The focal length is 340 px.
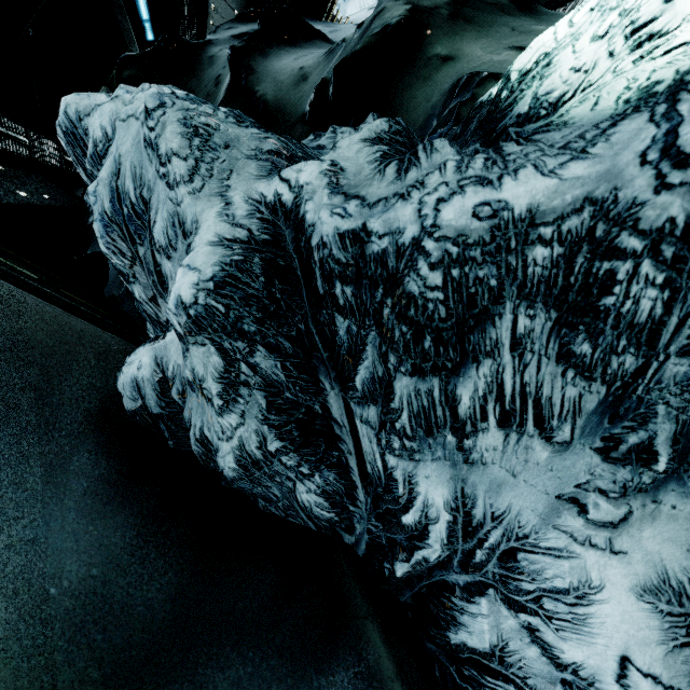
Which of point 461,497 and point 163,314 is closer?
point 461,497

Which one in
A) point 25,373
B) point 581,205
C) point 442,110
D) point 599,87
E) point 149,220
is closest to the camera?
point 581,205

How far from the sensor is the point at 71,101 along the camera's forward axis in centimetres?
114

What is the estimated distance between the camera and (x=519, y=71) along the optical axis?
2.67 feet

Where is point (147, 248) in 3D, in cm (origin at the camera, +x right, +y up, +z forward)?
(-60, 29, 105)

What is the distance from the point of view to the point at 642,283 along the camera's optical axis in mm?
522

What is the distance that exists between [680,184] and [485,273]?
0.26 metres

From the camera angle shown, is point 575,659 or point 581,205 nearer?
point 581,205

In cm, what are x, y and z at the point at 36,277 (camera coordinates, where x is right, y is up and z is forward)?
(-152, 33, 169)

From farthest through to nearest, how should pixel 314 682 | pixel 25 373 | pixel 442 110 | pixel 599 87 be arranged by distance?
pixel 442 110, pixel 25 373, pixel 314 682, pixel 599 87

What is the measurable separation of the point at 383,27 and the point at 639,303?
220 cm

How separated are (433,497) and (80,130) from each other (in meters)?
1.63

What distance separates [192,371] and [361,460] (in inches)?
23.7

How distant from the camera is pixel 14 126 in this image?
12.2ft

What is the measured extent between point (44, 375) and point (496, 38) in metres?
2.68

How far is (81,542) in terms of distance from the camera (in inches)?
29.3

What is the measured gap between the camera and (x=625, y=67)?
615 millimetres

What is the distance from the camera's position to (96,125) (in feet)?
3.56

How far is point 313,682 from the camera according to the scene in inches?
31.7

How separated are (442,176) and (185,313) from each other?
640mm

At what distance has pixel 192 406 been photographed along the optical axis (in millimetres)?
1053

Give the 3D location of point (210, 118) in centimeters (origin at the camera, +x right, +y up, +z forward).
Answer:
(-35, 59, 90)

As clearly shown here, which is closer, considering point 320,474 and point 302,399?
point 302,399
